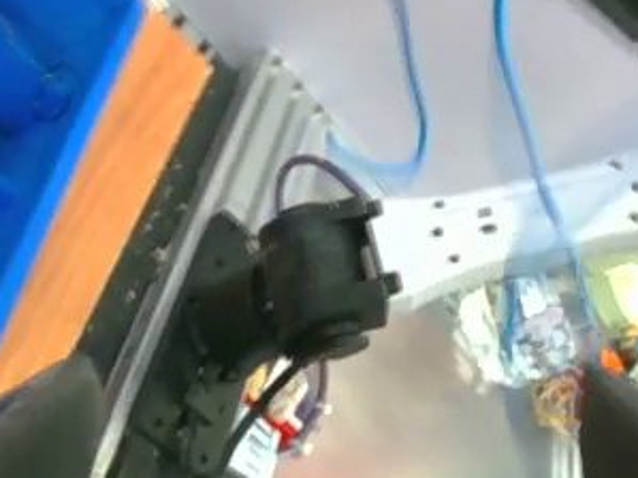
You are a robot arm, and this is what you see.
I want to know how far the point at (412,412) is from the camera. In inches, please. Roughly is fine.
It's about 31 in away.
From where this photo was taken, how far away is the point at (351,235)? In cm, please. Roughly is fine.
Close to 54 cm.
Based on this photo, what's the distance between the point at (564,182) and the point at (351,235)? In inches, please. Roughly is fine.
I'd say 5 in.
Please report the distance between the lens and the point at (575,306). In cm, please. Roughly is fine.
Estimated at 88 cm.
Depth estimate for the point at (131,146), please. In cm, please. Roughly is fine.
It's 65 cm away.
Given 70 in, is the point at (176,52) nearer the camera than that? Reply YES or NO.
YES.
